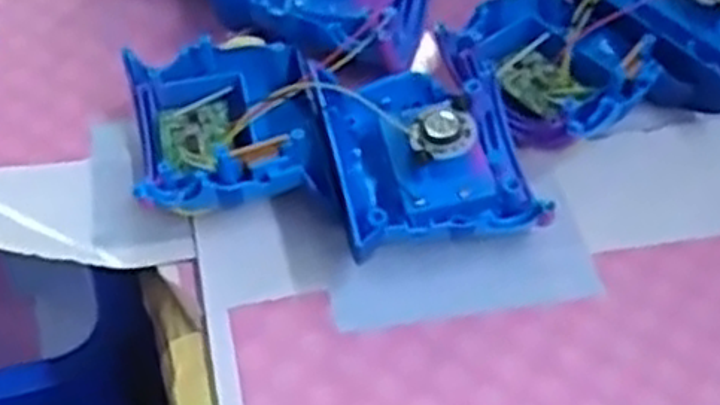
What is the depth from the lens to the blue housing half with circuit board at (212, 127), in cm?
43.1
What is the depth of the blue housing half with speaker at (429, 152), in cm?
42.2
